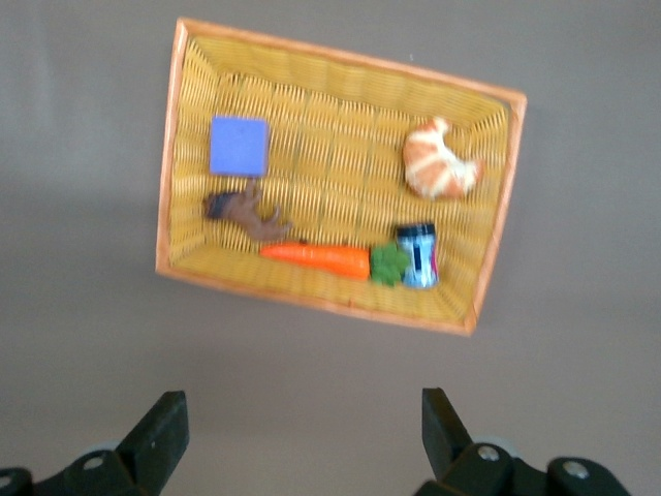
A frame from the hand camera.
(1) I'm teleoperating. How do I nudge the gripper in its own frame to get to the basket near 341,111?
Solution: right: 2.5 centimeters, up: 19.3 centimeters, forward: 36.0 centimeters
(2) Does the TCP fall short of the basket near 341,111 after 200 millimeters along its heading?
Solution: yes
